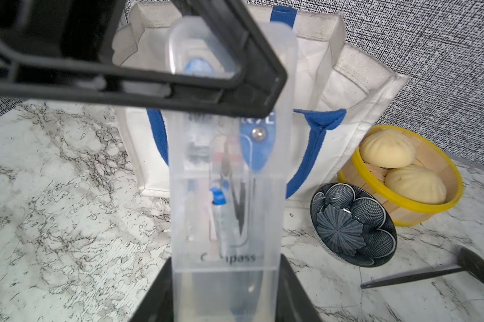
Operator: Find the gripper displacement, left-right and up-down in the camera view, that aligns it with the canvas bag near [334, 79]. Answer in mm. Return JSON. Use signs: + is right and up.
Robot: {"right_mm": 140, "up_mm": 48}
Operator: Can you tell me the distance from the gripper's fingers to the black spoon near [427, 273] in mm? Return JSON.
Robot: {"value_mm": 389}
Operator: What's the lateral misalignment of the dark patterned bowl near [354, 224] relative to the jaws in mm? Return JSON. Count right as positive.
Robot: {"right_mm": 209}
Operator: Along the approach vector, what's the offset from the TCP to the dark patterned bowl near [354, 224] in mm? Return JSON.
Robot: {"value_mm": 190}
